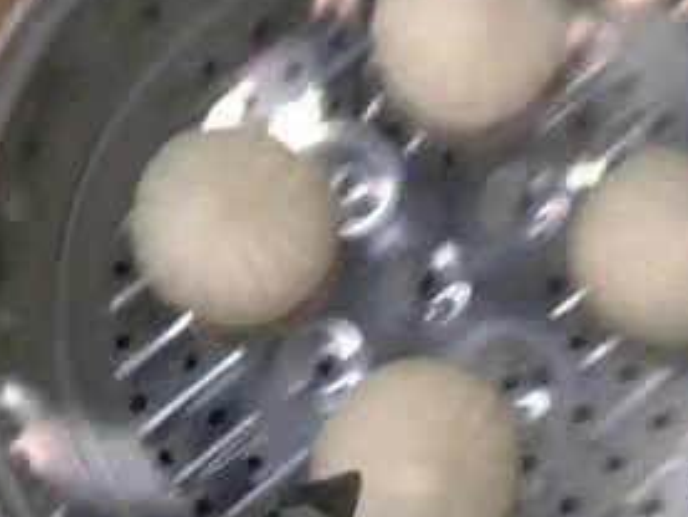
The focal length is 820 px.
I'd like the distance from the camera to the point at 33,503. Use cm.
approx. 26.0 cm

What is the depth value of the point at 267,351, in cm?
approx. 32.6 cm

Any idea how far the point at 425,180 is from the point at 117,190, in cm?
approx. 12.1 cm

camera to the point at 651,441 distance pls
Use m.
approx. 0.301 m

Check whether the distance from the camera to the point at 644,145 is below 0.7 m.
yes

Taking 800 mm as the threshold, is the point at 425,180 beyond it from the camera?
no

